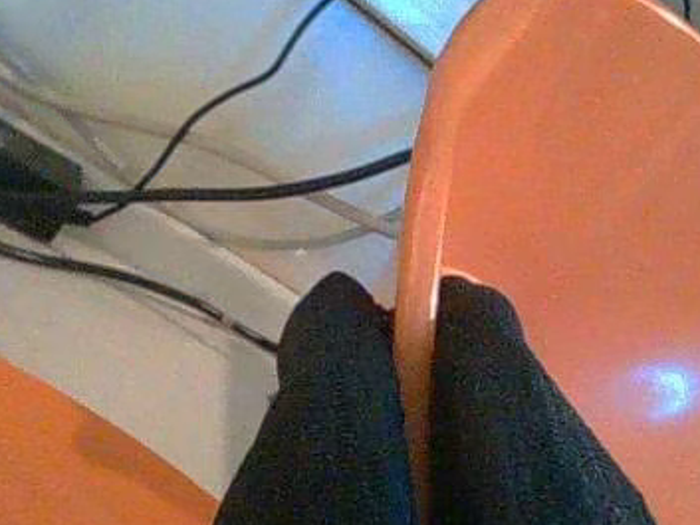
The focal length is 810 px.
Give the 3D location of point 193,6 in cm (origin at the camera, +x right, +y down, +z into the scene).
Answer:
(-8.5, -13.9, 43.4)

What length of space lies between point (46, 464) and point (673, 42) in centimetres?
20.3

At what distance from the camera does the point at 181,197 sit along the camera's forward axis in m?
0.421

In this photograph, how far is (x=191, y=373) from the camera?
0.410 metres

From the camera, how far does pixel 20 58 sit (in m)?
0.430

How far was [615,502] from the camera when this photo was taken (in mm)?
67

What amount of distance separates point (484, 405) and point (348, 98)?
407 millimetres

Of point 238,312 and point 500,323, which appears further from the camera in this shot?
point 238,312

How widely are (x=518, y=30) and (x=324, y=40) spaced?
1.151ft

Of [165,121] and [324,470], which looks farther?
[165,121]

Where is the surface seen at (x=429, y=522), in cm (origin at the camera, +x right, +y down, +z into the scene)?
(0.7, 2.4, 7.4)

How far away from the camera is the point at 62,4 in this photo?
424 mm

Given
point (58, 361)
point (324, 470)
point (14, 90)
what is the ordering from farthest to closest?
1. point (14, 90)
2. point (58, 361)
3. point (324, 470)

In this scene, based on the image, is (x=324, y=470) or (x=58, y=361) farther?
(x=58, y=361)

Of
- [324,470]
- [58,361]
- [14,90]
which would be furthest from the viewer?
[14,90]

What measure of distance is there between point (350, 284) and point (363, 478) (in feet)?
0.108

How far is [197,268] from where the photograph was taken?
474mm

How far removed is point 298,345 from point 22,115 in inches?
15.62

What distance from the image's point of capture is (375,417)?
0.225 ft

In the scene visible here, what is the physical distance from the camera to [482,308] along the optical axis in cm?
8.6

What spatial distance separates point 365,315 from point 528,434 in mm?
22

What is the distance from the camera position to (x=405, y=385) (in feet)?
0.263

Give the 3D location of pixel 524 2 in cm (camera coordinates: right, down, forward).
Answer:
(2.6, -3.8, 11.9)
